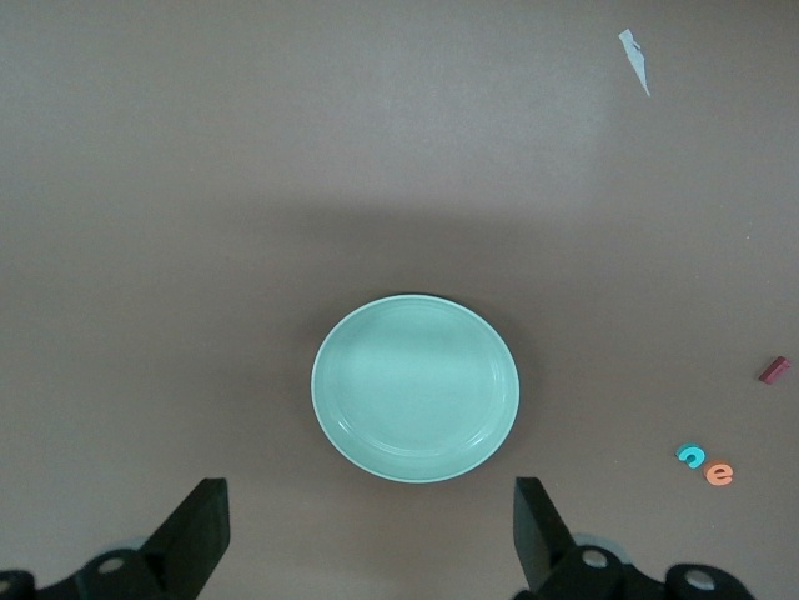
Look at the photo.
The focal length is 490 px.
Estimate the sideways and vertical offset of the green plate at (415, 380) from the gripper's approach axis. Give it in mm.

Right by 21 mm, down by 38 mm

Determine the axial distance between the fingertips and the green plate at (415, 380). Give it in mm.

308 mm

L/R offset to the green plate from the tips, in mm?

Right by 21 mm

